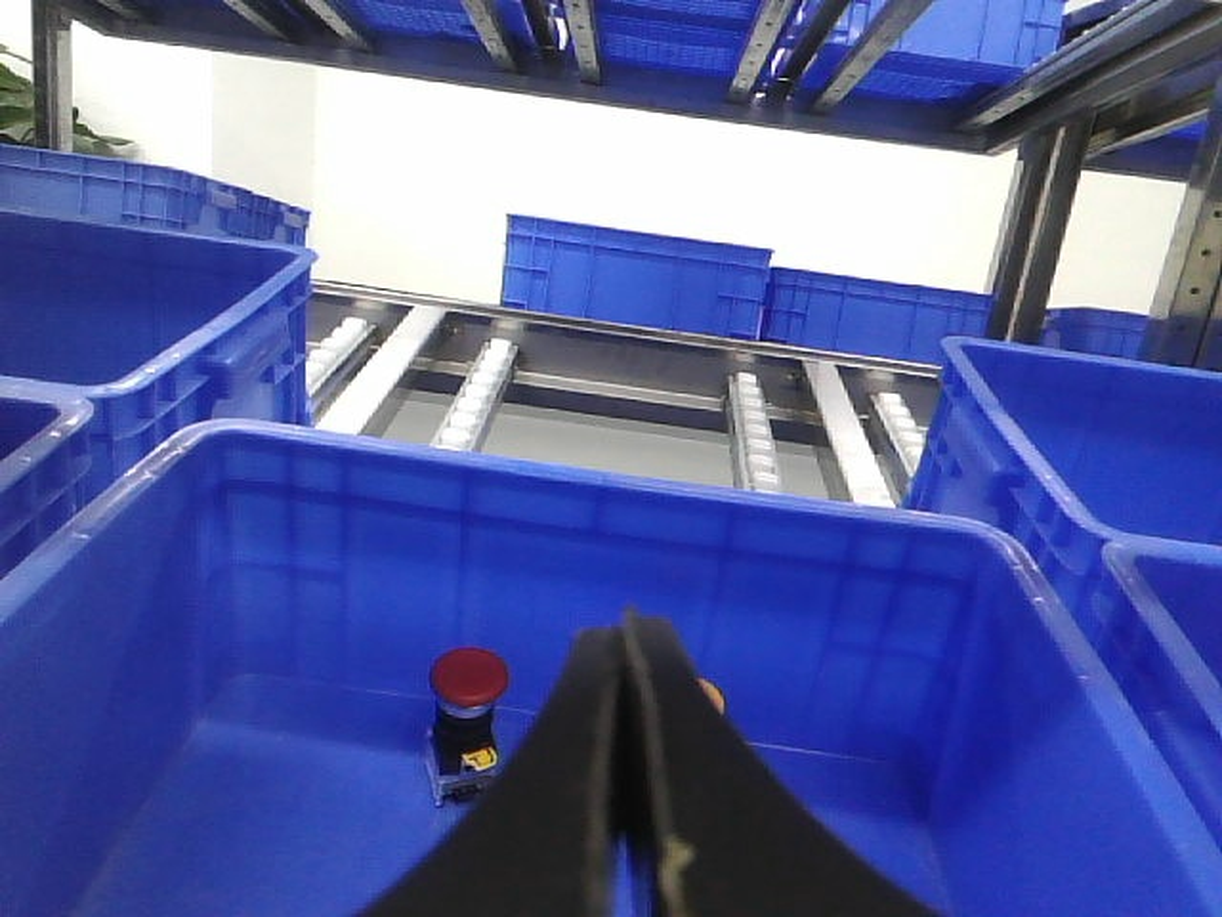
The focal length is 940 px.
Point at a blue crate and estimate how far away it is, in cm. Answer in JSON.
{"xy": [226, 329], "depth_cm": 61.4}
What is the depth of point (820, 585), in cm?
50.1
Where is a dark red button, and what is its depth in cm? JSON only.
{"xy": [468, 677], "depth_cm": 46.5}
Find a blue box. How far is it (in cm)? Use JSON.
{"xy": [107, 190], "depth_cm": 148.7}
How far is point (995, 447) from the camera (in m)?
0.634
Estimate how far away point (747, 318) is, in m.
1.519
